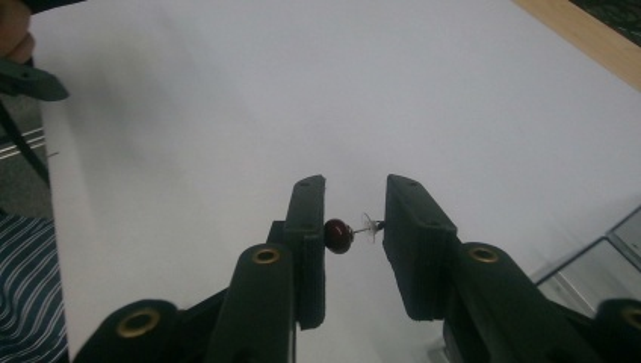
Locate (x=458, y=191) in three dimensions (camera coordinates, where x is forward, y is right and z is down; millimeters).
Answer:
(254, 107, 8)

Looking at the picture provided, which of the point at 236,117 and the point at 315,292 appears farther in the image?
the point at 236,117

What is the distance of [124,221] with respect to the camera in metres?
0.238

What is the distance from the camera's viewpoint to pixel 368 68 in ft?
1.065

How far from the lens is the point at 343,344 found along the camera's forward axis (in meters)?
0.199

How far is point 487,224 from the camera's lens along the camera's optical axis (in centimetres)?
23.9

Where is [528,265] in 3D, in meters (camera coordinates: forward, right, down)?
(0.224, 0.143, 0.058)

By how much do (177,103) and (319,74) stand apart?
0.135 m

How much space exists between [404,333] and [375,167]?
0.123m

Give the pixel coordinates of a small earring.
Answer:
(340, 233)

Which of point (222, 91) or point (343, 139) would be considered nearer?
point (343, 139)

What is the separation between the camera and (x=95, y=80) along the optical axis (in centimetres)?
31.1

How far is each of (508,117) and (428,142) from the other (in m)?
0.082

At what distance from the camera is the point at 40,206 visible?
936 mm

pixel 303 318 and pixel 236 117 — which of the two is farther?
pixel 236 117

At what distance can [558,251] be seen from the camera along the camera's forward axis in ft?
0.751

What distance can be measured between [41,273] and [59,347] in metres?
0.071

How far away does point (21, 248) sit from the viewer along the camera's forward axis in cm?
28.6
